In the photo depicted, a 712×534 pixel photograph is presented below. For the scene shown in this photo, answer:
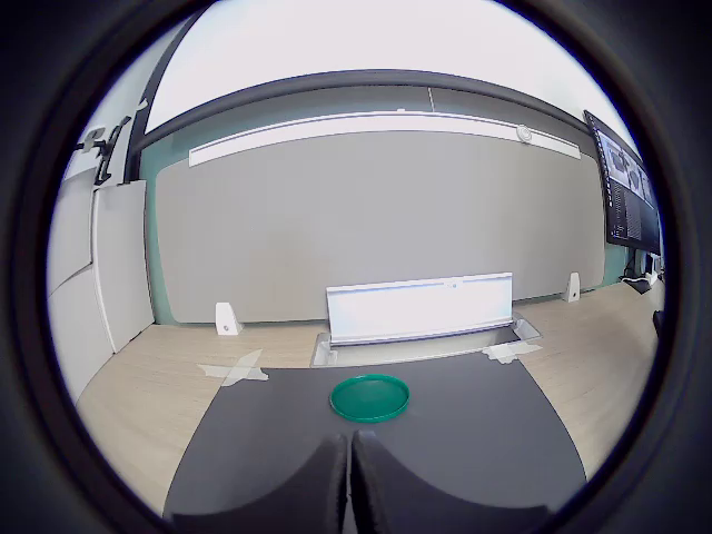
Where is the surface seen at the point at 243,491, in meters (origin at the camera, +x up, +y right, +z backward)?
(-0.188, -0.101, -0.176)

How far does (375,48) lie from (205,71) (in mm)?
340

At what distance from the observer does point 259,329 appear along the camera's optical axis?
0.532 metres

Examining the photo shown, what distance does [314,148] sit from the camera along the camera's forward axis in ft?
1.463

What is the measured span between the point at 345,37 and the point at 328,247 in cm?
40.4

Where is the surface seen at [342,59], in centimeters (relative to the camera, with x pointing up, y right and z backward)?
(36.4, -2.9, -39.0)

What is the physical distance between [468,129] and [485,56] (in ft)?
0.698

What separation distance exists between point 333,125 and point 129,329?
566 millimetres

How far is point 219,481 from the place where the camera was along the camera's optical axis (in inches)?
7.12

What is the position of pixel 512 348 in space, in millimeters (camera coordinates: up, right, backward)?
(-105, 219, -389)

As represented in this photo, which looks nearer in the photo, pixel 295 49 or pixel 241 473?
pixel 241 473

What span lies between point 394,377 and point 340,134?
1.167 feet

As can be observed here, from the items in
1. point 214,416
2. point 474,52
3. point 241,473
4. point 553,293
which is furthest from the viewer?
point 553,293

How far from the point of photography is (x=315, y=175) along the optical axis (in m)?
0.459

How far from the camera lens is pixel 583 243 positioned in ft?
1.607

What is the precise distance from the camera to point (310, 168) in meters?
0.455

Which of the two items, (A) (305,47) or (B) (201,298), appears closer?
(A) (305,47)

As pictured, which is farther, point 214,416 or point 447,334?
point 447,334

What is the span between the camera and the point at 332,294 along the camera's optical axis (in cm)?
50.0

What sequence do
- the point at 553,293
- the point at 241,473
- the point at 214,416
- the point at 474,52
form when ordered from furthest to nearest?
the point at 553,293
the point at 474,52
the point at 214,416
the point at 241,473

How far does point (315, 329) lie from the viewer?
20.66 inches

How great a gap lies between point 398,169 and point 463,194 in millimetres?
112

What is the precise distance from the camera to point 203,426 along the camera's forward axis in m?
0.263
